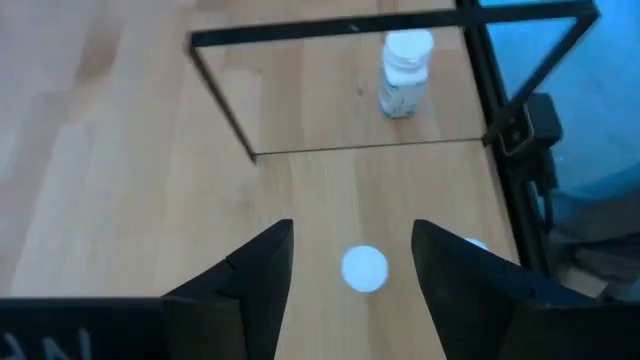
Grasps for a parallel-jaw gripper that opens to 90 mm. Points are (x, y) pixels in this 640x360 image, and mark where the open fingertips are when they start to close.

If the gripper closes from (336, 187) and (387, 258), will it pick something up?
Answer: No

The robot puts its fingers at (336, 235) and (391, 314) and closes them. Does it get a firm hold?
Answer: Yes

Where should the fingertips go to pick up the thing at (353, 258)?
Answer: [[330, 255], [395, 292]]

